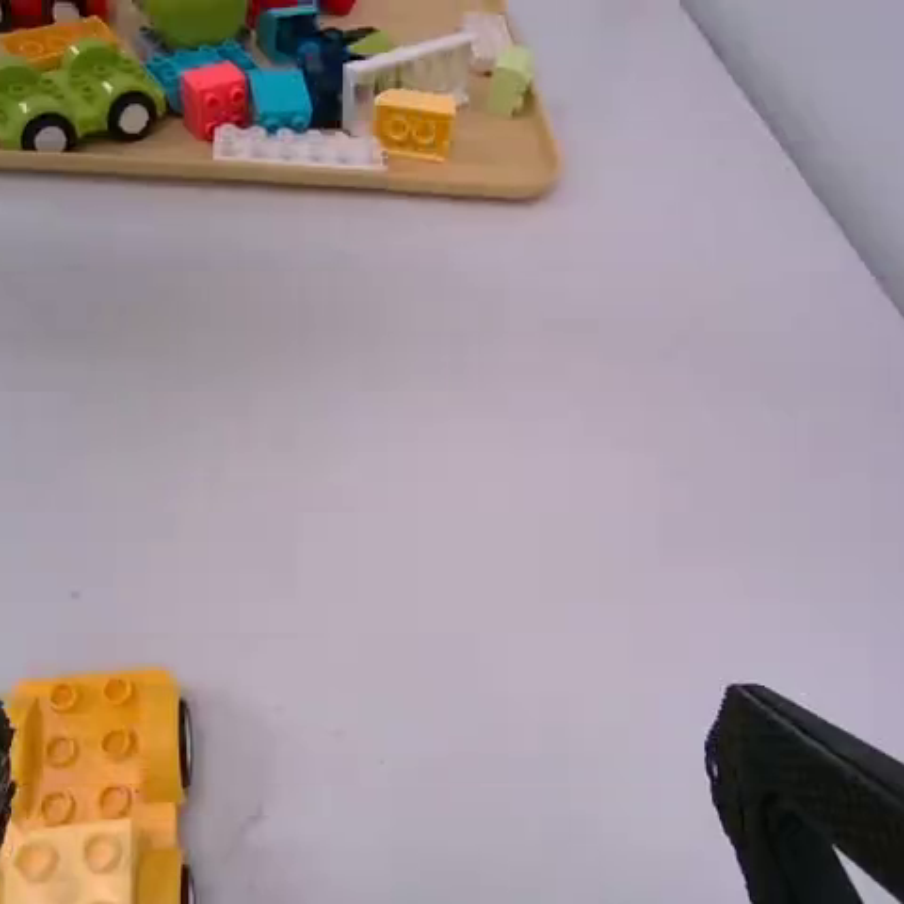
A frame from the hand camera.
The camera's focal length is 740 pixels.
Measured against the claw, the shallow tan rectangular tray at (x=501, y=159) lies right.
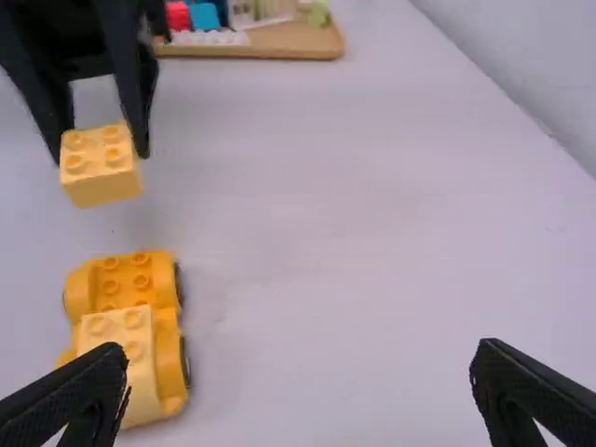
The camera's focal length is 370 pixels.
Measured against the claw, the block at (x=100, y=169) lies left.
